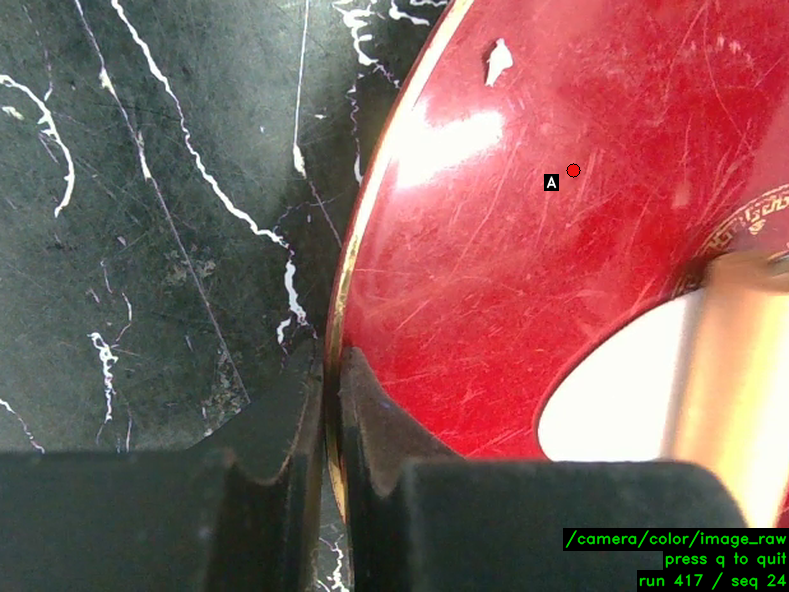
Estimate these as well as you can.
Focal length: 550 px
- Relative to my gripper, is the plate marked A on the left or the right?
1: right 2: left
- 1
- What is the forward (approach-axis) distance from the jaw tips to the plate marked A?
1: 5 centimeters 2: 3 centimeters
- 2
